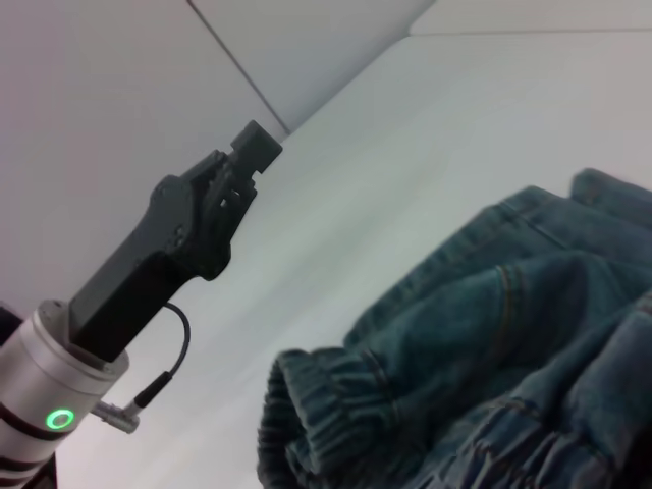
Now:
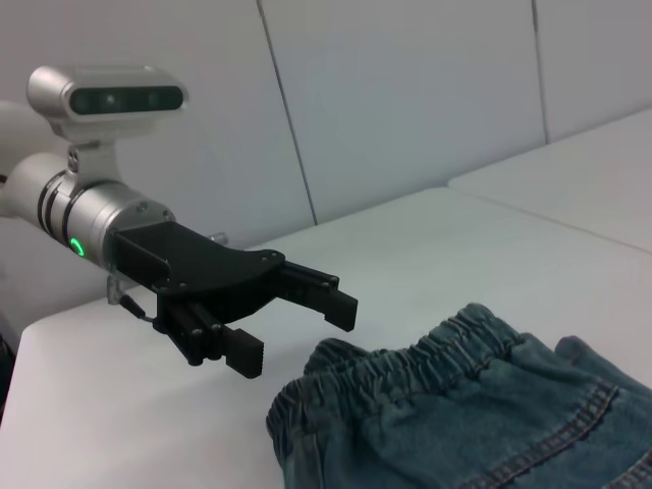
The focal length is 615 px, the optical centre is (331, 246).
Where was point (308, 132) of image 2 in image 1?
[239, 38]
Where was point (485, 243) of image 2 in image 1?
[466, 88]
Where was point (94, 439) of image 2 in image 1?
[139, 449]
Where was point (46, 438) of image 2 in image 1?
[97, 462]
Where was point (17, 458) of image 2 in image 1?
out of view
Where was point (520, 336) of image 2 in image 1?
[524, 196]
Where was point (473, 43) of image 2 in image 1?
out of view
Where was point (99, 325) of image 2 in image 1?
hidden
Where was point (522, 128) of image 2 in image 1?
out of view
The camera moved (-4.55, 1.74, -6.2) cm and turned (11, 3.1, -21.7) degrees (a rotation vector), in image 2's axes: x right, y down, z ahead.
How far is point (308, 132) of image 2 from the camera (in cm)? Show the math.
Match in image 1: (239, 38)
Lens distortion: small
Corrected for the turn = (239, 38) rotated by (-11, -3.1, 21.7) degrees = (269, 135)
Parallax in x = 269 - 308 = -39 px
Pixels from centre = 269 - 331 = -62 px
Depth = (focal length * move right - pixels from centre * move ahead) / parallax = (615 * (-4.55) - (-62) * (-6.2)) / (-39) = (-2798.25 - 384.4) / (-39) = -3182.65 / (-39) = 81.6 cm
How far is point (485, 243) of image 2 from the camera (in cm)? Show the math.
Match in image 1: (466, 88)
Lens distortion: small
Corrected for the turn = (466, 88) rotated by (-11, -3.1, 21.7) degrees = (455, 260)
Parallax in x = 455 - 485 = -30 px
Pixels from centre = 455 - 331 = 124 px
Depth = (focal length * move right - pixels from centre * move ahead) / parallax = (615 * (-4.55) - 124 * (-6.2)) / (-30) = (-2798.25 - (-768.8)) / (-30) = -2029.45 / (-30) = 67.6 cm
